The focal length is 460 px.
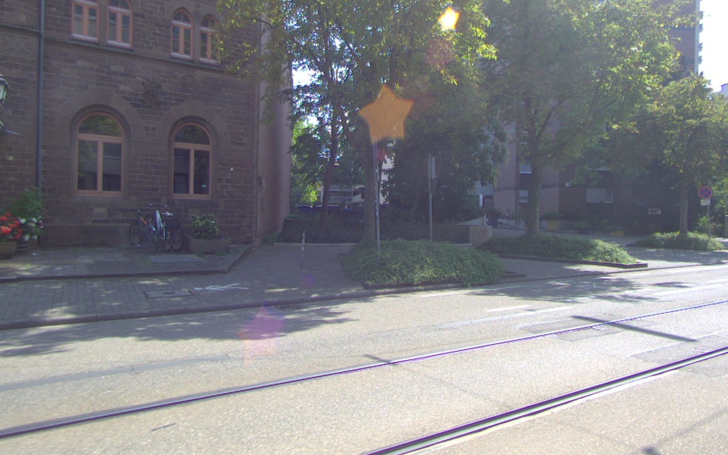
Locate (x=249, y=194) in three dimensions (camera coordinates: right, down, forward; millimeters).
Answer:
(-3725, -1024, 14671)

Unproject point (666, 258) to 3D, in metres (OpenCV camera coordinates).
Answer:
(10.77, 1.07, 16.92)

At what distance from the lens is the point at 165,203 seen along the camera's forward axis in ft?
43.2

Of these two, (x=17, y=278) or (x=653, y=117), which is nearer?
(x=17, y=278)

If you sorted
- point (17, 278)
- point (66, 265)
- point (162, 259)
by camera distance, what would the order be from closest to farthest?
point (17, 278), point (66, 265), point (162, 259)

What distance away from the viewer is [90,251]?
36.1ft

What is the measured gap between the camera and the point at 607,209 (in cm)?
4188

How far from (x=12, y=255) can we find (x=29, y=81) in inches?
169

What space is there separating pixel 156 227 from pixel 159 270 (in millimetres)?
3146

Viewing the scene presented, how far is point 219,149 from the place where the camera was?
1402 centimetres

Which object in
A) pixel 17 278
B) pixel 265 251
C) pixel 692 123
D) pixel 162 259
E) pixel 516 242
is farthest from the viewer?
pixel 692 123

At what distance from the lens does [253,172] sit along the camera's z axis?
15.5m

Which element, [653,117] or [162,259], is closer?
[162,259]

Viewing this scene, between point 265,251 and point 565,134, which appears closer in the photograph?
point 265,251

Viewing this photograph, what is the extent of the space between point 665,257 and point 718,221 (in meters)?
25.3

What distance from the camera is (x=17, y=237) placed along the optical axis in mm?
10129

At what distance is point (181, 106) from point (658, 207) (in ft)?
115

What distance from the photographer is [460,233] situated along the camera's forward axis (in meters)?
23.0

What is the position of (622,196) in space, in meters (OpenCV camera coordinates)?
(23.10, -2.74, 42.06)

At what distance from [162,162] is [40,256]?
426cm

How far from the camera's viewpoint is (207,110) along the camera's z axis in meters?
13.8

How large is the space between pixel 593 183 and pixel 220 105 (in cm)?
3713

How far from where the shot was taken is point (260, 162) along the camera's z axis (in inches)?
690
